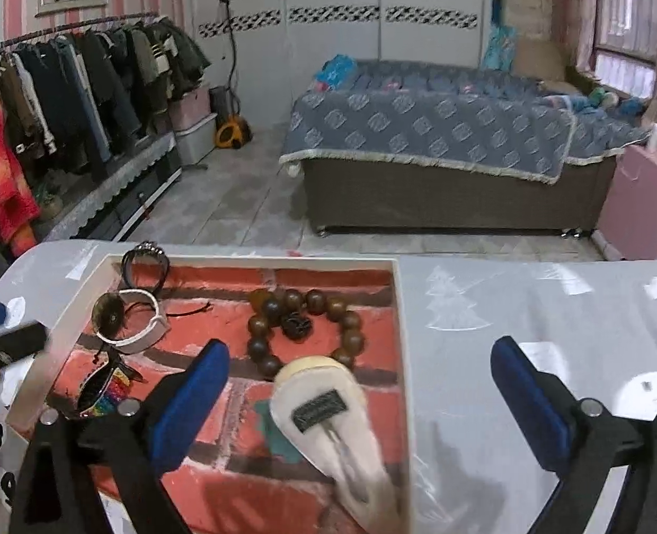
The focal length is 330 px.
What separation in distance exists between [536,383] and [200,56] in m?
2.681

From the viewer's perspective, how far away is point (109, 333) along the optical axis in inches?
10.23

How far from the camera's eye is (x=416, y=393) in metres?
0.221

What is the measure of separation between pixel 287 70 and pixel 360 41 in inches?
30.92

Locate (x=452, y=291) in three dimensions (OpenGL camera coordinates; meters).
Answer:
(0.118, -0.024, -0.295)

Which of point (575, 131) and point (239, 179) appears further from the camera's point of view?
point (239, 179)

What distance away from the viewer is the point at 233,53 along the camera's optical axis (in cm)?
257.2

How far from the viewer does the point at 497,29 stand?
2273 millimetres

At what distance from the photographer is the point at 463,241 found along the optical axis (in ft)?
5.161

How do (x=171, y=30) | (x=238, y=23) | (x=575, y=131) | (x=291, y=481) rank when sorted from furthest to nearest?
(x=238, y=23) → (x=171, y=30) → (x=575, y=131) → (x=291, y=481)

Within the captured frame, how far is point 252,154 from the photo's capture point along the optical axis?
2.671 metres

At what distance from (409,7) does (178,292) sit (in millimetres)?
3288

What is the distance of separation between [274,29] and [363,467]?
3483mm

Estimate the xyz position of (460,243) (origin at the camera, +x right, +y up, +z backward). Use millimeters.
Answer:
(664, 115, -1558)

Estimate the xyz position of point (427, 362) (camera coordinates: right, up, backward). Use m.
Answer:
(0.076, -0.076, -0.239)

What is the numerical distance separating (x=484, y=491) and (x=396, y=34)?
3374 mm

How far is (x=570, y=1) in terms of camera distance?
1664 mm

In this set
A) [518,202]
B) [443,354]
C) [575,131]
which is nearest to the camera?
[443,354]

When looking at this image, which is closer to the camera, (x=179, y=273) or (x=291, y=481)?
(x=291, y=481)

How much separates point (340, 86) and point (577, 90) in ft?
7.301

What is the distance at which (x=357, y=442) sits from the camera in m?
0.175

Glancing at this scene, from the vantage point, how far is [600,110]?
5.063ft
